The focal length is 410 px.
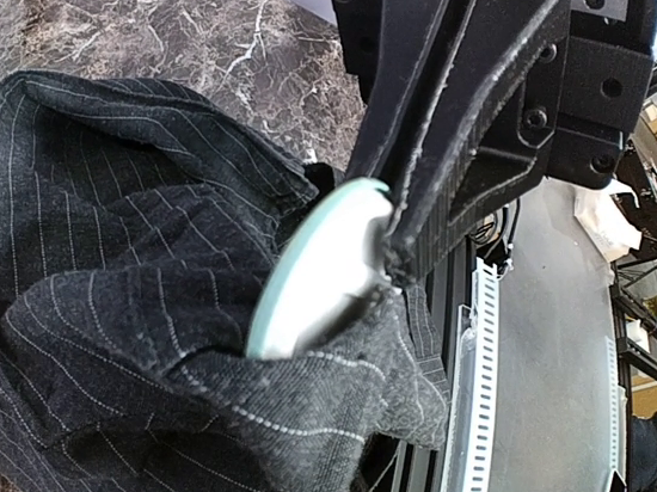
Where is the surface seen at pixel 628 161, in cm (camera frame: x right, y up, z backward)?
(262.4, 70.8, -286.2)

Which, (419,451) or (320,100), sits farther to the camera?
(320,100)

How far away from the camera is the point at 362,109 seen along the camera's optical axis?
1.544 feet

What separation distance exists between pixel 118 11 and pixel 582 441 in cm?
79.9

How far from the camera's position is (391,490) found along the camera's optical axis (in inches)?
11.90

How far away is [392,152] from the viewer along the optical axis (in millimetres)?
70

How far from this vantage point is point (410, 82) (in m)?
0.074

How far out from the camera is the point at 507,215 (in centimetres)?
52.8

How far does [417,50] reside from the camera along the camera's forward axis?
7.6 cm

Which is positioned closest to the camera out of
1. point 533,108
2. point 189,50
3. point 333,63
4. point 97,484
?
point 533,108

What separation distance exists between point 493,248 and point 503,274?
0.112 ft

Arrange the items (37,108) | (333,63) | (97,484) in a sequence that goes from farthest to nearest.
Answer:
(333,63), (37,108), (97,484)

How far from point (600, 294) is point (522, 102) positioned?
0.727m

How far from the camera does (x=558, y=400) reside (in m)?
0.466

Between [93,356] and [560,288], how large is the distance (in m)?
0.632

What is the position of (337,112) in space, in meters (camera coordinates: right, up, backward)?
(0.011, 0.149, -0.444)

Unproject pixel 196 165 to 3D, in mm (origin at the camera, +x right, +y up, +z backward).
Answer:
(-87, 53, -258)

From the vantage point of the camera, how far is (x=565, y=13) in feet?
0.240

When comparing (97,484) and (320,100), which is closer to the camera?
(97,484)

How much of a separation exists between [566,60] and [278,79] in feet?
1.207

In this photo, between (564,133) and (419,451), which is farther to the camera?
(419,451)

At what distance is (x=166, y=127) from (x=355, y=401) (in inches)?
9.38

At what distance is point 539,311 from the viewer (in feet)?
1.672
